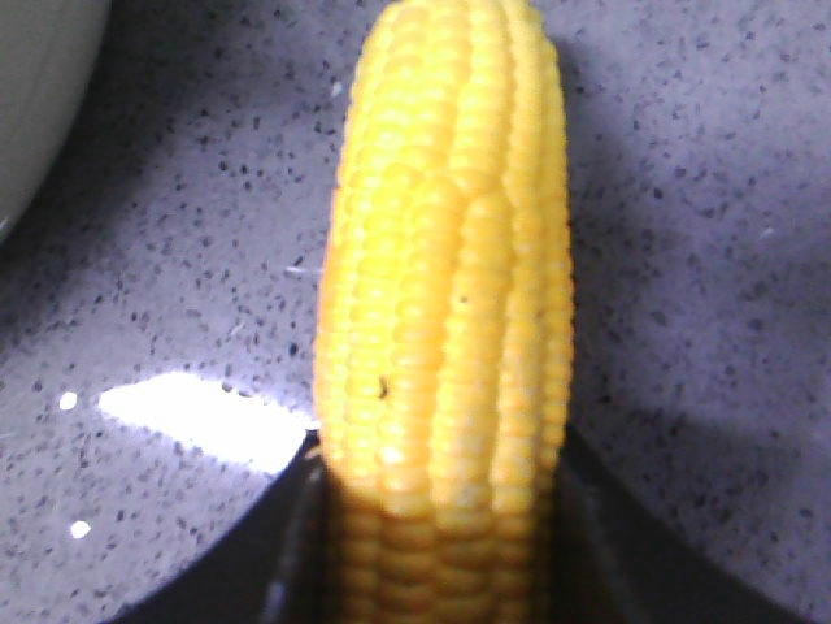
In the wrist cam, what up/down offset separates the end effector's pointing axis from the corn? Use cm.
2.8 cm up
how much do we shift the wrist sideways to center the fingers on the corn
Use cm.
0.3 cm to the right
